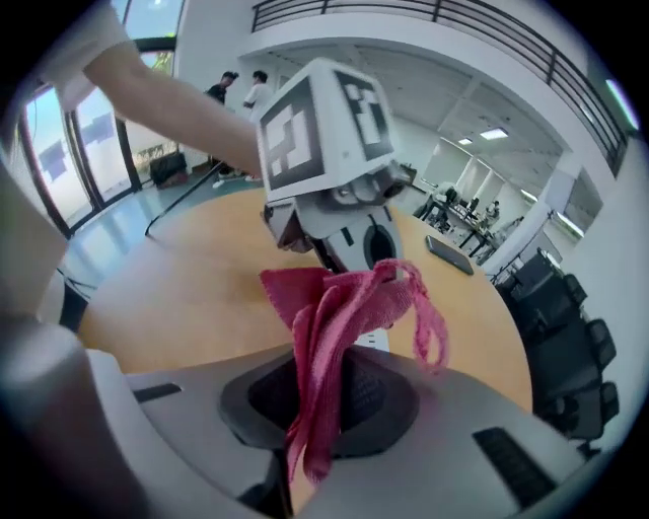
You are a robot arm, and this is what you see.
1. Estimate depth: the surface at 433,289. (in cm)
28.1 centimeters
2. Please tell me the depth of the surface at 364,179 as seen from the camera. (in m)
0.103 meters
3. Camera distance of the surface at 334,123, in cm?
7.0 centimeters
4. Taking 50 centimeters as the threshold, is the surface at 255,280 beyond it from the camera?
no
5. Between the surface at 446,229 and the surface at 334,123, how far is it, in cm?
269.1 centimeters
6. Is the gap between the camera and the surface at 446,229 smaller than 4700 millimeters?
yes
